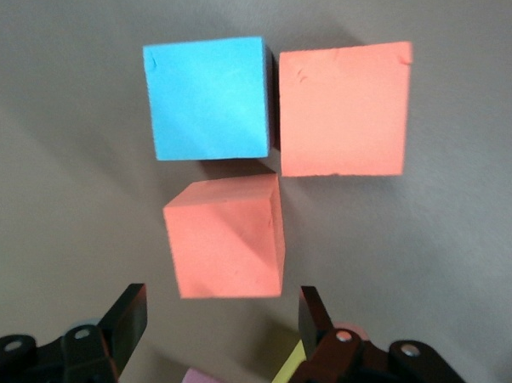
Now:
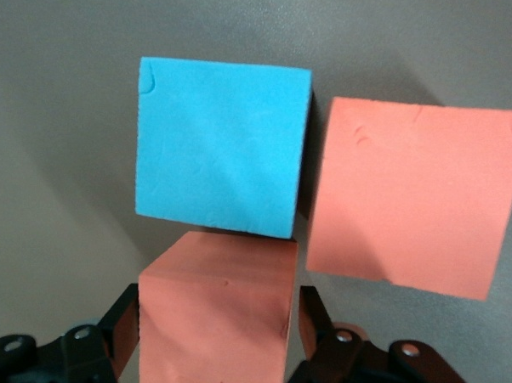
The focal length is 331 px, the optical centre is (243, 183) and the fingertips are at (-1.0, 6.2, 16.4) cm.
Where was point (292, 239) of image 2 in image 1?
[272, 170]
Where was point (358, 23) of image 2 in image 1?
out of view
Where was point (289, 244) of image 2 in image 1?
[270, 175]
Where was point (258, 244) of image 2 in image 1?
[247, 178]
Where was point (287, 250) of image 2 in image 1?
[268, 178]
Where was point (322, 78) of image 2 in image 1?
[278, 41]
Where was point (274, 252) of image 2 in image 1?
[258, 180]
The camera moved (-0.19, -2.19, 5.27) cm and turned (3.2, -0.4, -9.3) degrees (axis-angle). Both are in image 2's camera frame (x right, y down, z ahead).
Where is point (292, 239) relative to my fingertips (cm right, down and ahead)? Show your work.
Same point in image 1: (272, 170)
Lens distortion: small
Corrected for the turn = (272, 170) rotated by (-3.2, 0.4, 9.3) degrees = (275, 193)
Disparity in y = 193 - 239 = -46 px
Pixels from centre = 193 - 183 = 10 px
Depth = (focal length * move down - pixels from centre * move ahead) / disparity = (331 * (-2.19) - 10 * 5.27) / (-46) = (-724.89 - 52.7) / (-46) = -777.59 / (-46) = 16.9 cm
Right of the camera = (x - centre x) * depth / focal length = (292 - 243) * 16.9 / 331 = 2.5 cm
Down from the camera = (y - centre y) * depth / focal length = (239 - 183) * 16.9 / 331 = 2.9 cm
Offset = (right, down, depth) - fingertips = (2.5, 2.9, 16.9) - (-1.0, 6.2, 16.4) = (3.5, -3.3, 0.5) cm
Between the fingers? no
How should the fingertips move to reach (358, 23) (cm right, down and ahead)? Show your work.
Same point in image 1: out of view, so can't triangulate
Depth: about 15.5 cm
Right of the camera = (x - centre x) * depth / focal length = (358 - 243) * 15.5 / 331 = 5.4 cm
Down from the camera = (y - centre y) * depth / focal length = (23 - 183) * 15.5 / 331 = -7.5 cm
Offset = (right, down, depth) - fingertips = (5.4, -7.5, 15.5) - (-1.0, 6.2, 16.4) = (6.4, -13.7, -0.9) cm
Between the fingers? no
